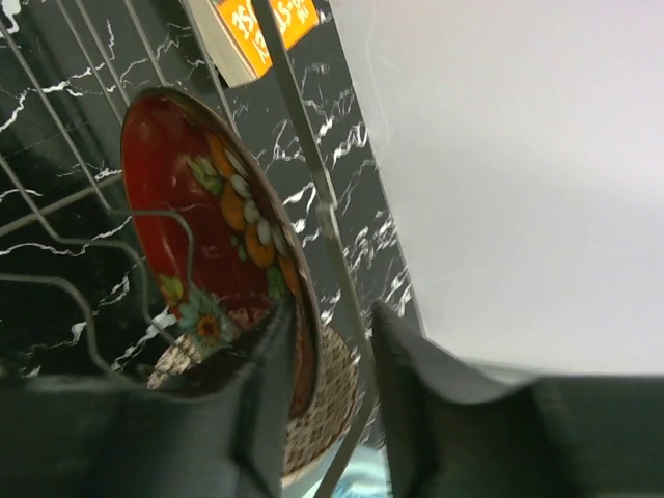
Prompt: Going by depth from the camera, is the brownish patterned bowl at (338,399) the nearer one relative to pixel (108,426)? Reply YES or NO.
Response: NO

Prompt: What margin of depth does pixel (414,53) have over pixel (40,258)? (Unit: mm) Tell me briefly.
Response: About 221 millimetres further away.

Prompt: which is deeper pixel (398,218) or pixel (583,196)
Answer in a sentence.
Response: My answer is pixel (398,218).

